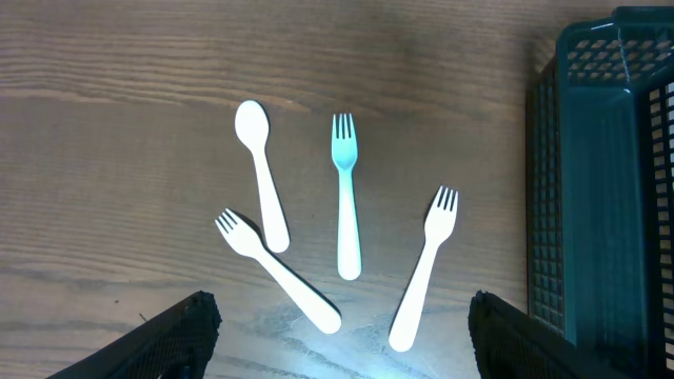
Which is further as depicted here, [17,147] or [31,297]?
[17,147]

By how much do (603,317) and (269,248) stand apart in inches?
12.47

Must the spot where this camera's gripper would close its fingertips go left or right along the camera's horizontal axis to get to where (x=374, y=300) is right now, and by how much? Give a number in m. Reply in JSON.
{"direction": "right", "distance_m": 0.034}

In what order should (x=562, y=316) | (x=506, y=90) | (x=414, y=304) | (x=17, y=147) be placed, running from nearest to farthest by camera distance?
(x=562, y=316)
(x=414, y=304)
(x=506, y=90)
(x=17, y=147)

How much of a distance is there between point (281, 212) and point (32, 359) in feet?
0.955

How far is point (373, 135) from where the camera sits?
1.134ft

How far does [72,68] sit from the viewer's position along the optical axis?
37.9 cm

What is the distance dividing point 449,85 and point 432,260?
0.176 metres

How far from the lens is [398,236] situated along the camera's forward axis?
13.04 inches

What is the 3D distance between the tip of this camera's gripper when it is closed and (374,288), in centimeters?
24.1

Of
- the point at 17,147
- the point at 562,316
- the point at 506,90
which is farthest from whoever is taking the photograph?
the point at 17,147

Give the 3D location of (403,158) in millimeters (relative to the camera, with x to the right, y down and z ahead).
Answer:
(63, -32, 341)

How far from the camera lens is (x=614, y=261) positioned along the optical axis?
312 millimetres

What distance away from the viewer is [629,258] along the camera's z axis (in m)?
0.312

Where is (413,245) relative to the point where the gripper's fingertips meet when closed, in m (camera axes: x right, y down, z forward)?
(0.071, 0.020, 0.234)

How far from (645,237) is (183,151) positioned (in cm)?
45.5

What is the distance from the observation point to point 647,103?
0.316 meters

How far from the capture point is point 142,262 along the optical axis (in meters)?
0.345

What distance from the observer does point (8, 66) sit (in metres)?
0.385

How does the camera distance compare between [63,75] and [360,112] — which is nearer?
[360,112]

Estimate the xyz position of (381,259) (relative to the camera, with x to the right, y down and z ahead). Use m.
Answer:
(0.040, 0.066, 0.329)

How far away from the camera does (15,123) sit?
1.231 ft

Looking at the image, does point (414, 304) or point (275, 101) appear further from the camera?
point (275, 101)

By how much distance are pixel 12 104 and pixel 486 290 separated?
541mm

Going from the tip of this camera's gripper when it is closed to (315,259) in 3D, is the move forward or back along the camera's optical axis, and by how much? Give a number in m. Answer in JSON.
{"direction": "forward", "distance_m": 0.238}

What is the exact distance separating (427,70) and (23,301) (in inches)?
18.83

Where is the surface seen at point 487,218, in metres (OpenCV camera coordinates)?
(0.141, 0.027, 0.327)
